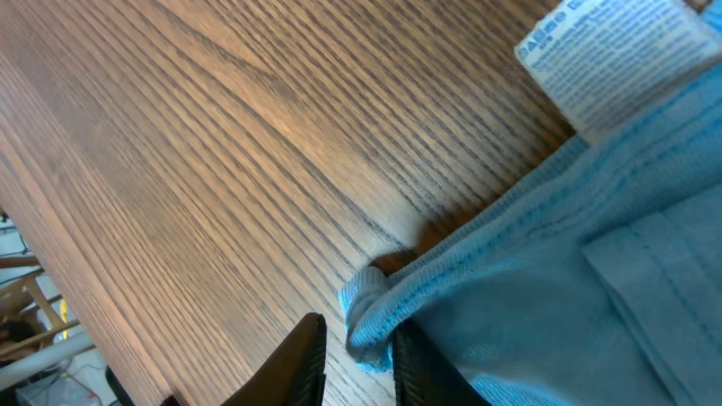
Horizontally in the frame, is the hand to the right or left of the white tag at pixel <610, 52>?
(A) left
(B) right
(A)
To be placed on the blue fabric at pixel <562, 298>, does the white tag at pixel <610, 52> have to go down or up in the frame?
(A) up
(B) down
(B)
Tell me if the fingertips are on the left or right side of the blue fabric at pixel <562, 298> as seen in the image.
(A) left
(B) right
(A)
